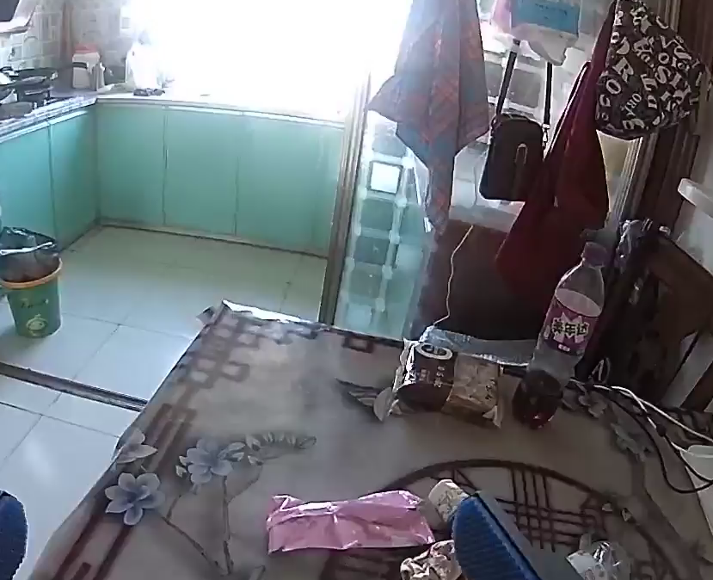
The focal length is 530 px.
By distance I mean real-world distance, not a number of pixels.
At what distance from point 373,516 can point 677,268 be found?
85.2 centimetres

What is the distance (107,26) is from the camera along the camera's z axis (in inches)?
108.73

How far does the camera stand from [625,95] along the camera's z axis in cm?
86.3

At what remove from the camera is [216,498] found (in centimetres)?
47.5

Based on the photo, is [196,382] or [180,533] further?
[196,382]

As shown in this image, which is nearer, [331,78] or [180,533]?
[180,533]

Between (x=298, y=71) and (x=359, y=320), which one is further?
(x=298, y=71)

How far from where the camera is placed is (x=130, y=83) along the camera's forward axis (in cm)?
268.0

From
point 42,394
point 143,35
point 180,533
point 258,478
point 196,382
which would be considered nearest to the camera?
point 180,533

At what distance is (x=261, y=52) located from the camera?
281.1 cm

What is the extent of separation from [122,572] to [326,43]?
114.15 inches

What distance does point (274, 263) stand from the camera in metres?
2.675

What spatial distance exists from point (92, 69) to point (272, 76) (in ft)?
3.508

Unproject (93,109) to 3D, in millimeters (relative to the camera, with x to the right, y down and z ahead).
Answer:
(-1358, -1017, 2484)

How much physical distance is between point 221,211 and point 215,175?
200 millimetres

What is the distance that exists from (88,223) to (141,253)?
1.518 feet

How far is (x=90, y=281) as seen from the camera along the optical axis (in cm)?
222.9

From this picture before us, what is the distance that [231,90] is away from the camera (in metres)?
2.807

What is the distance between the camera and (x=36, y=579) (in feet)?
1.119

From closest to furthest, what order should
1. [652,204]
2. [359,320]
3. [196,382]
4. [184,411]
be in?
1. [184,411]
2. [196,382]
3. [652,204]
4. [359,320]

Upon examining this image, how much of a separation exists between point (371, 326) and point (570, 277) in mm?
832

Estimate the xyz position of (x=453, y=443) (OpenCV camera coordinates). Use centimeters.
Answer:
(12.2, 18.1, 61.7)

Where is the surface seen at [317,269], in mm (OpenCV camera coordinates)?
(-196, -103, 2709)
